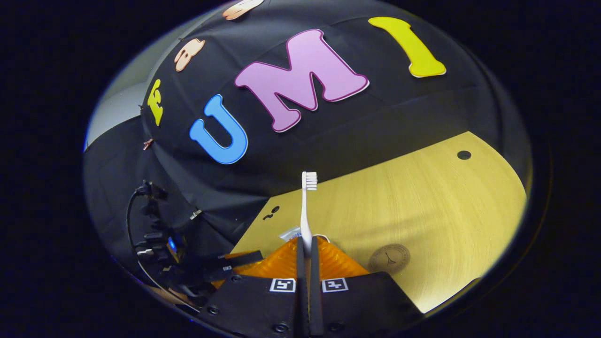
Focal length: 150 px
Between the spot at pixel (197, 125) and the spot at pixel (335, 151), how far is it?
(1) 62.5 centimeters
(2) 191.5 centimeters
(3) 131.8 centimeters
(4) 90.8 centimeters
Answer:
(1) 62.5 centimeters
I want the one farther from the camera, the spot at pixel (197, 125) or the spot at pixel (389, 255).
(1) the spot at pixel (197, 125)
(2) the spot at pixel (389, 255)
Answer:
(1) the spot at pixel (197, 125)
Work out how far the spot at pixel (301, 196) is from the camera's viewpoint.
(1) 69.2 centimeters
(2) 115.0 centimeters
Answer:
(1) 69.2 centimeters
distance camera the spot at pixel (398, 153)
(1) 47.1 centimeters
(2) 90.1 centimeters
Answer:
(1) 47.1 centimeters
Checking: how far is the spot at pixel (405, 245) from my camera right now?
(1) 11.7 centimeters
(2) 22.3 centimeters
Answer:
(2) 22.3 centimeters
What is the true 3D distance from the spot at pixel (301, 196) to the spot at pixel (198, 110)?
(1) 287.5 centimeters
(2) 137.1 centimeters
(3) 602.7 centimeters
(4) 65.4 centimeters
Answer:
(4) 65.4 centimeters
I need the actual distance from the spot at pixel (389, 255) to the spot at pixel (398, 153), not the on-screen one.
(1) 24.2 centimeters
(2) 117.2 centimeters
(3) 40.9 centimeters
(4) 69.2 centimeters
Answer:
(3) 40.9 centimeters
